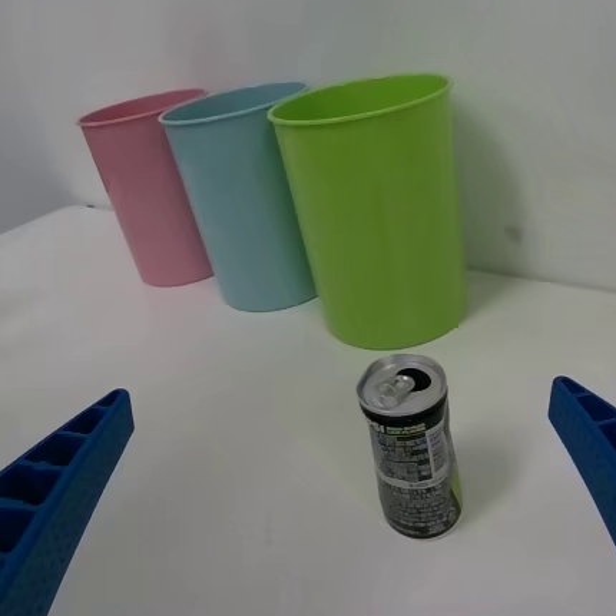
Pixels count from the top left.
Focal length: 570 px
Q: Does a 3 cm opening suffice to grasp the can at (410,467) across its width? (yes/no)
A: No
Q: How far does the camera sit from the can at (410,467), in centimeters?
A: The can at (410,467) appears at a camera distance of 31.5 cm.
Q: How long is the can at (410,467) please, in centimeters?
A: The overall length of the can at (410,467) works out to 11.3 cm.
